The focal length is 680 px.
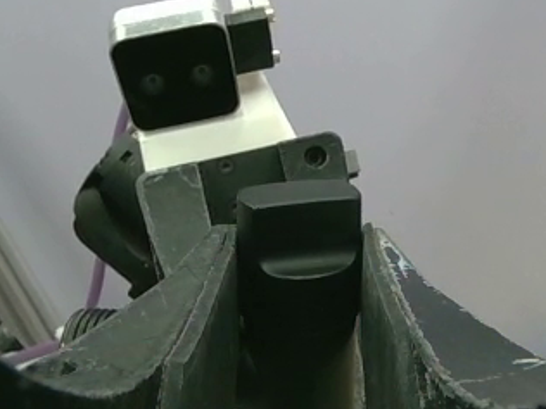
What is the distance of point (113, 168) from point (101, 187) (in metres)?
0.01

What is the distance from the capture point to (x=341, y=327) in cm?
13.5

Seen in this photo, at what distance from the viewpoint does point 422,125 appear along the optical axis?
0.65 metres

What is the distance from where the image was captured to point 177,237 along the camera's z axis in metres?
0.22

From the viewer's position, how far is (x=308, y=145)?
0.23 meters

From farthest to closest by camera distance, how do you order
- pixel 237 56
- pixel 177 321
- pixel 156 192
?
1. pixel 237 56
2. pixel 156 192
3. pixel 177 321

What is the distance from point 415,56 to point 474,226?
0.619ft

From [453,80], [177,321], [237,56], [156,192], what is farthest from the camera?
[453,80]

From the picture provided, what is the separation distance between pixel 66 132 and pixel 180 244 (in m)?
0.47

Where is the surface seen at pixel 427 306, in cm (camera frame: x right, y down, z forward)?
(2.2, 1.4, 9.7)

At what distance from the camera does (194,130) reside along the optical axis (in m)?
0.26

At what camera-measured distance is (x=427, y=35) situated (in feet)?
2.01

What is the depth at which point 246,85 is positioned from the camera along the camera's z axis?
0.27 meters

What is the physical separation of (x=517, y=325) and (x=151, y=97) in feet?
1.95

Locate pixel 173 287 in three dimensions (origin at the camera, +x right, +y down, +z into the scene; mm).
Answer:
(-15, 13, 108)

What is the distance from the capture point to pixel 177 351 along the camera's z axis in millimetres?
83

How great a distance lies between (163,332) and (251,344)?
0.163 ft

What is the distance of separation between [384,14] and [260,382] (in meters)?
0.52

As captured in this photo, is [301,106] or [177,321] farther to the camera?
[301,106]

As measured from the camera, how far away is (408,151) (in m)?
0.66

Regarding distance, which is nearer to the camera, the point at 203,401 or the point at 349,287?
the point at 203,401

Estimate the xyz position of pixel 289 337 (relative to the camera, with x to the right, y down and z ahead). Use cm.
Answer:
(0.3, 2.6, 13.4)

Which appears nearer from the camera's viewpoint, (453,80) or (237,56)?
(237,56)
